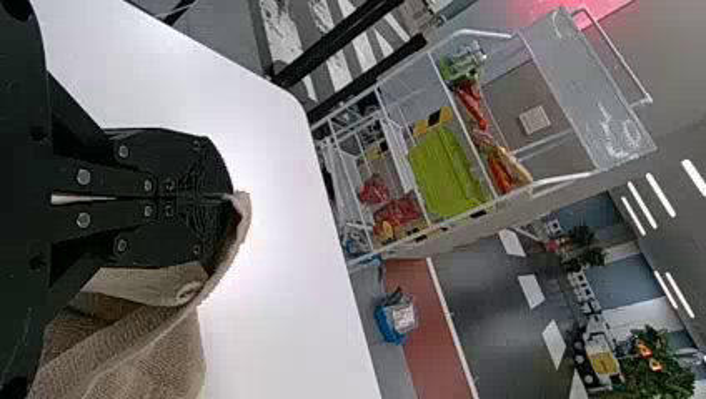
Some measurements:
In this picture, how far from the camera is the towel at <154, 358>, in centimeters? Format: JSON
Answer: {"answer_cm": 25.4}
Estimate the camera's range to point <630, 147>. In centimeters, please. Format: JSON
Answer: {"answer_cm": 130.9}
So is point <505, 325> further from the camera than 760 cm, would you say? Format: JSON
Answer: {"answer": false}
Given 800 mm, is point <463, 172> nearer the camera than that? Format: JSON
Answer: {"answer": false}
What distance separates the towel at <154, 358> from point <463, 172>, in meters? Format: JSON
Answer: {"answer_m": 1.297}
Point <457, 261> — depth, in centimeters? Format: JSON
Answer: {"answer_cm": 372.1}
